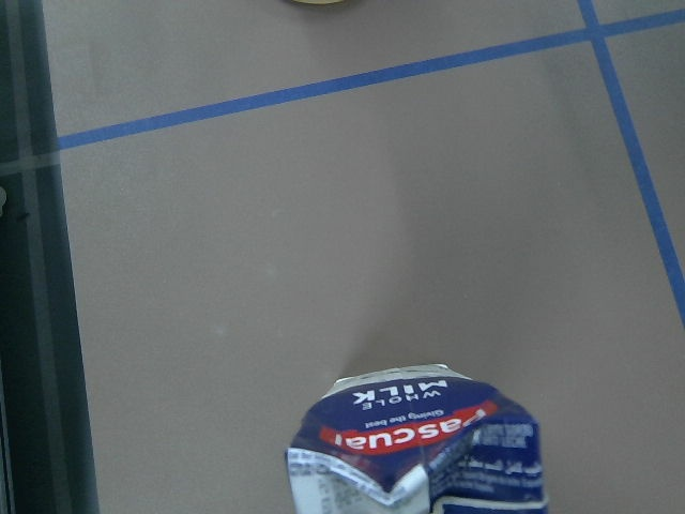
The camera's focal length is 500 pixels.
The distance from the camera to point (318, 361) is 324 mm.
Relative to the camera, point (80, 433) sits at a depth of 320 mm.
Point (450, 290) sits 330 mm from the camera.
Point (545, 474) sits 310 mm from the camera.
